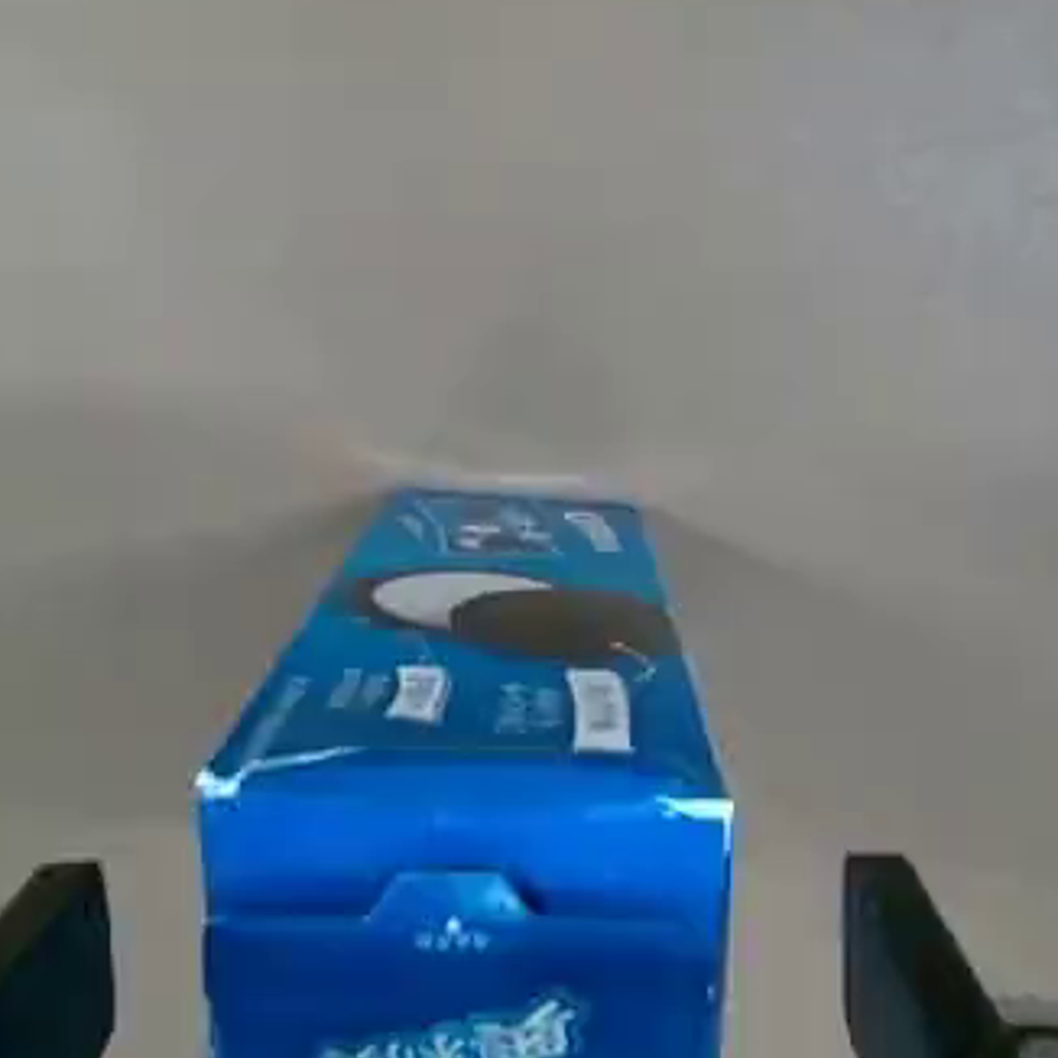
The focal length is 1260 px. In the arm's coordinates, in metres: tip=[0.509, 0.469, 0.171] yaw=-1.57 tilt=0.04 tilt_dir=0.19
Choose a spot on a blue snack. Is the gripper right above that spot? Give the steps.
Blue snack: pixel (465, 913)
Going straight down, the gripper lands at: (487, 867)
Error right in the image ≈ -0.002 m
Error up in the image ≈ 0.001 m
Image right, in the arm's axes = (cos(yaw), sin(yaw)) = (cos(-1.57), sin(-1.57)) = (0.001, -1.000)
Image up, in the arm's axes = (-sin(yaw), cos(yaw)) = (1.000, 0.001)
Move = error right * image right + error up * image up = -0.002 * (0.001, -1.000) + 0.001 * (1.000, 0.001) = (0.001, 0.002) m
New position = tip + move = (0.509, 0.469) + (0.001, 0.002) = (0.510, 0.471) m
Distance to move = sqrt(0.001^2 + 0.002^2) = 0.002 m
Lined up (within 0.02 m)? 0.002 < 0.02, so yes
